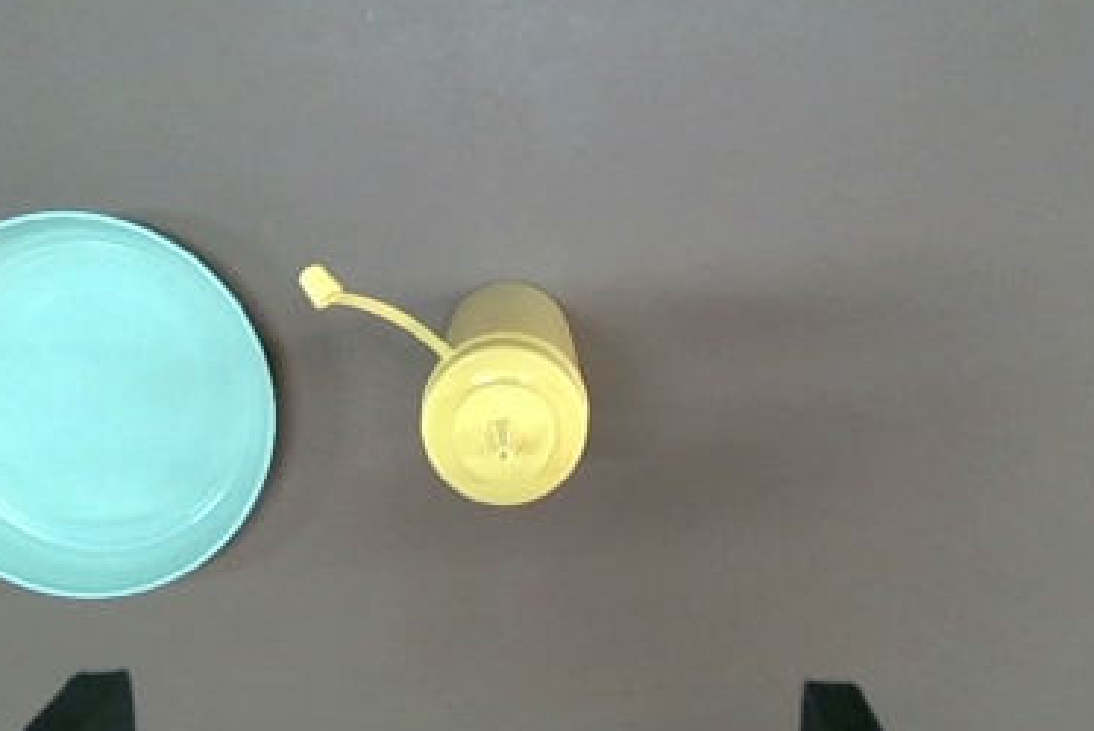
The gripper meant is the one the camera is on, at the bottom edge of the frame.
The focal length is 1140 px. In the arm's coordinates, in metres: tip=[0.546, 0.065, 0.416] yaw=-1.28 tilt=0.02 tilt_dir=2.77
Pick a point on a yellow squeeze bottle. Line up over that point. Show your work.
Yellow squeeze bottle: at (503, 394)
Where the gripper would land: (524, 369)
Offset right in the picture: about -0.008 m
Offset up in the picture: about -0.008 m
Picture right, in the arm's axes = (cos(yaw), sin(yaw)) = (cos(-1.28), sin(-1.28)) = (0.287, -0.958)
Picture up, in the arm's axes = (-sin(yaw), cos(yaw)) = (0.958, 0.287)
Move = offset right * picture right + offset up * picture up = -0.008 * (0.287, -0.958) + (-0.008) * (0.958, 0.287) = (-0.010, 0.005) m
Goal = tip + move = (0.546, 0.065) + (-0.010, 0.005) = (0.536, 0.070) m
Distance to move = sqrt((-0.010)^2 + 0.005^2) = 0.011 m
Lined up before moving (within 0.02 m)? 0.011 < 0.02, so yes
